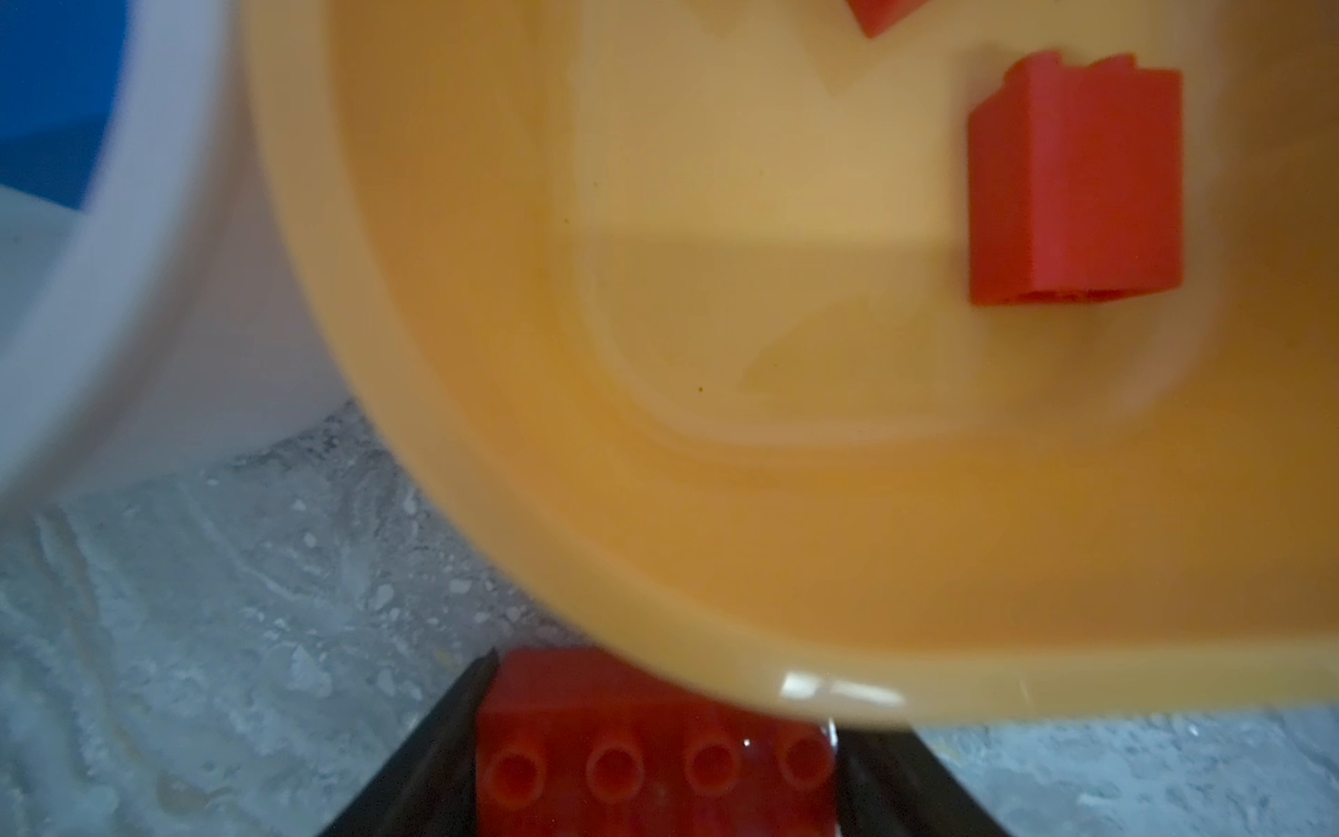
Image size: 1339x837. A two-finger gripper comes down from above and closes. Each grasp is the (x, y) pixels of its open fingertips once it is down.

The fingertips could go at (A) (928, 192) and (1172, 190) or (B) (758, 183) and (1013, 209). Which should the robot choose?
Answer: A

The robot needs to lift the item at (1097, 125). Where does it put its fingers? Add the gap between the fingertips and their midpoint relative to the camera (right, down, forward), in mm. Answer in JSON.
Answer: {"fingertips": [[953, 338], [1133, 49]], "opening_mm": 66, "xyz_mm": [78, -42, 97]}

